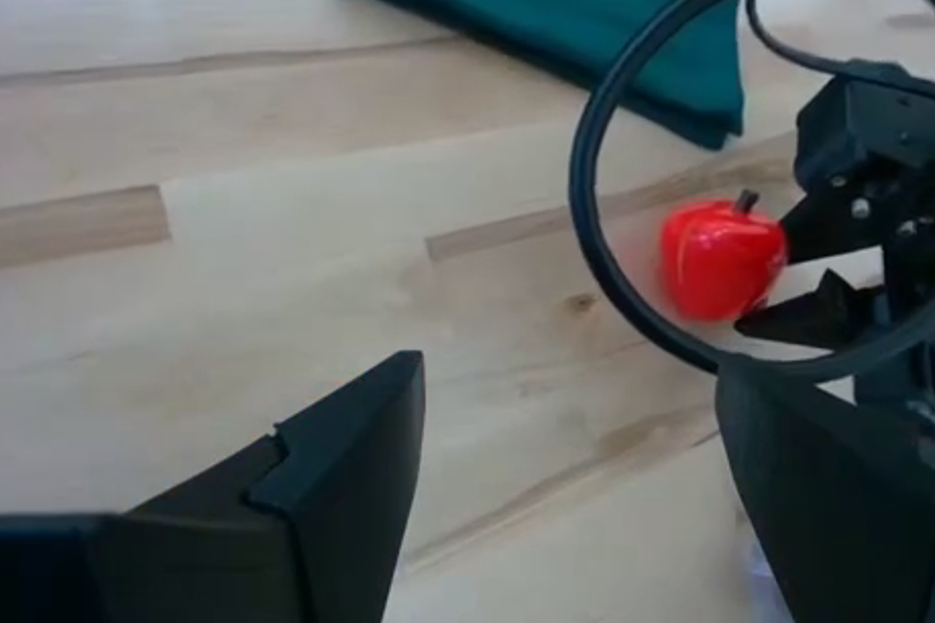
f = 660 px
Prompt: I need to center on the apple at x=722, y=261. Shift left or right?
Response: right

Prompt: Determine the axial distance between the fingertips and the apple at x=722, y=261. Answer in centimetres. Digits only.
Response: 18.6

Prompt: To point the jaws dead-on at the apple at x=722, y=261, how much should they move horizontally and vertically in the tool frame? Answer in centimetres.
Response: right 8.4, down 4.6

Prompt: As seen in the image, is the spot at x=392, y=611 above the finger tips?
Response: no

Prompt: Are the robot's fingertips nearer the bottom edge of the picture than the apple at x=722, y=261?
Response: yes

